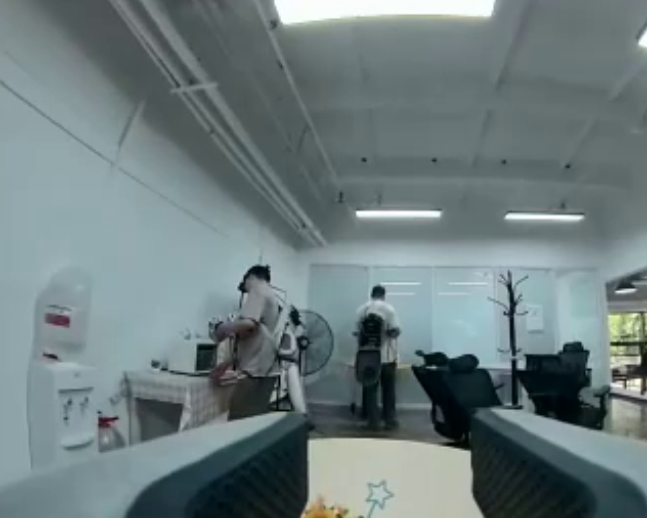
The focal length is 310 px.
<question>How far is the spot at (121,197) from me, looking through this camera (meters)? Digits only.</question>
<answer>2.14</answer>
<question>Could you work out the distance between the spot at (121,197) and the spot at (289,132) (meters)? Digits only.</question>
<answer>2.45</answer>
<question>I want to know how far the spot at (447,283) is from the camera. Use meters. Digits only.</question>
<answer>4.88</answer>
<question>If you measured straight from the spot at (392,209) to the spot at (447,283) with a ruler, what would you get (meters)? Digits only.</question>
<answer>1.72</answer>
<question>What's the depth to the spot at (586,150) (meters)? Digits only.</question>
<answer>3.28</answer>
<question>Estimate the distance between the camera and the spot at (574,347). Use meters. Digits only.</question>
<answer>3.87</answer>
